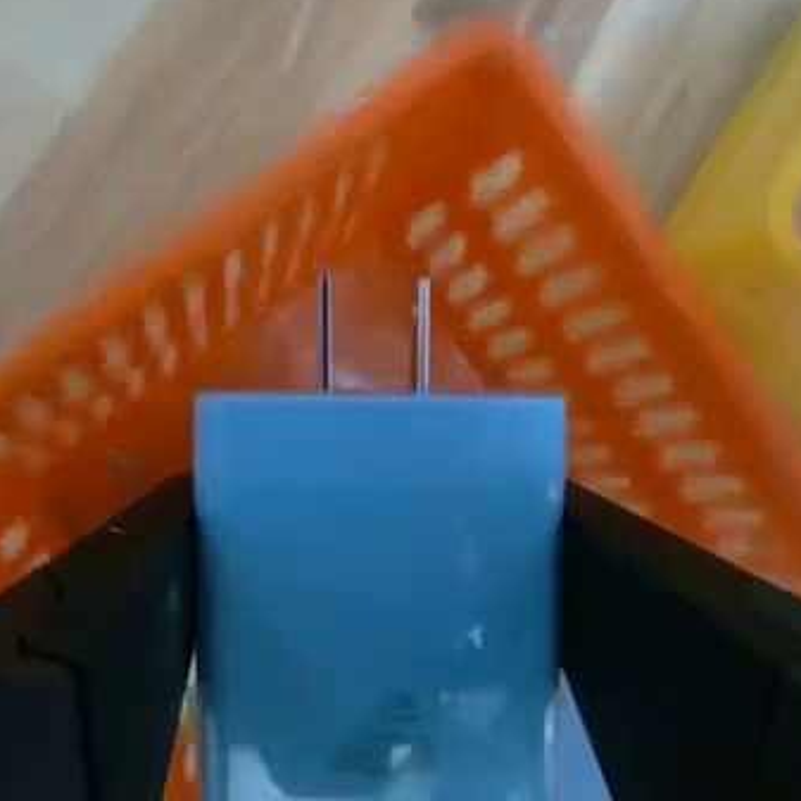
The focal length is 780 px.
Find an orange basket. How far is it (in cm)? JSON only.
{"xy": [457, 186], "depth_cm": 13.2}
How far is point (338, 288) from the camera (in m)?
0.157
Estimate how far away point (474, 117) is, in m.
0.116
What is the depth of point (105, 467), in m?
0.144
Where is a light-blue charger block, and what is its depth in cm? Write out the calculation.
Pixel: (379, 500)
Edge pixels: (200, 597), (554, 597)
Apparent span = 554 - 200 = 354 px
Actual span ≈ 4.1 cm
Depth = focal length * actual span / apparent span = 780 * 4.1 / 354 = 9.0 cm
